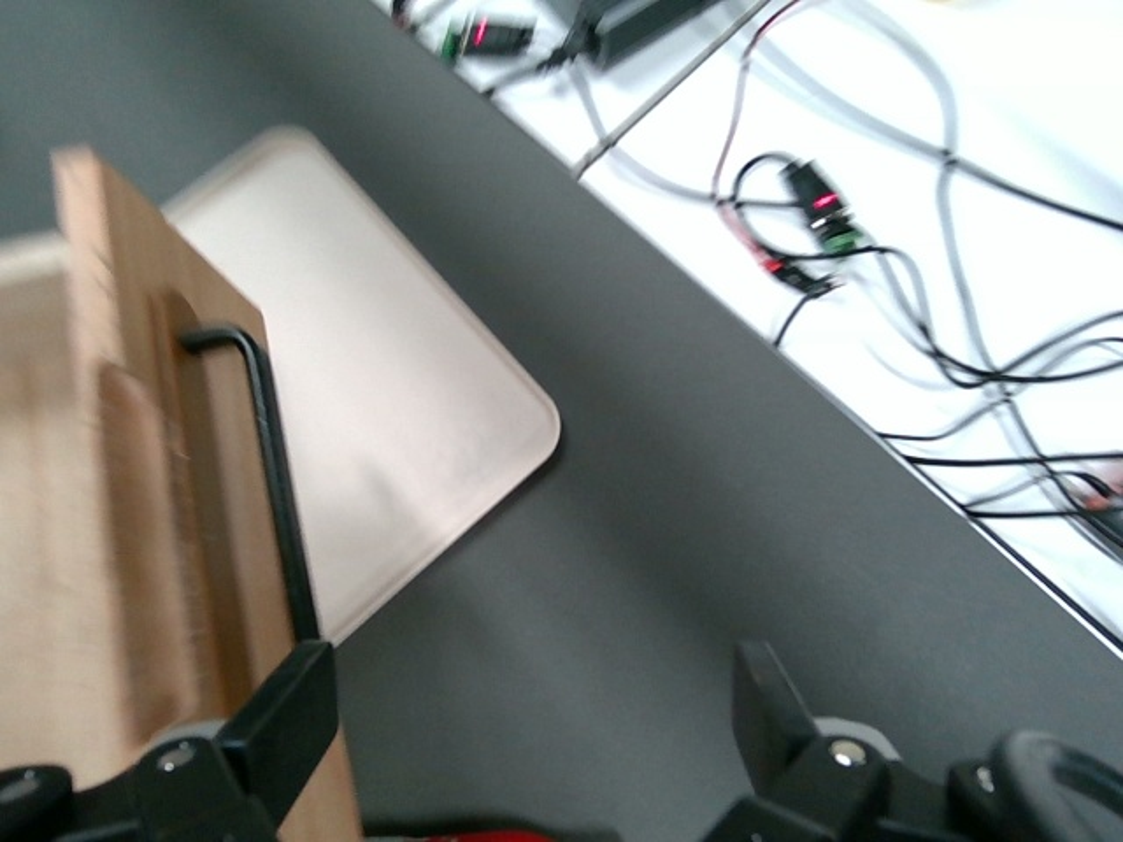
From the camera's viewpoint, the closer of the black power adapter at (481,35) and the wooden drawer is the wooden drawer.
